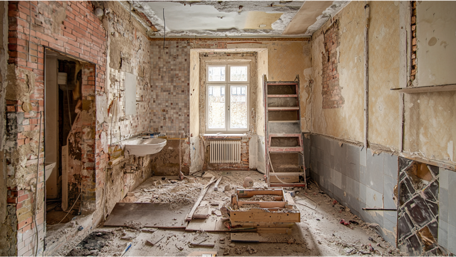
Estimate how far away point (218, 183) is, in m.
4.189
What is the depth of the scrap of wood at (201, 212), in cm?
302.7
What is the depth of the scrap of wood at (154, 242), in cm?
241.4
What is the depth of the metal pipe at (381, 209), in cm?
224.4
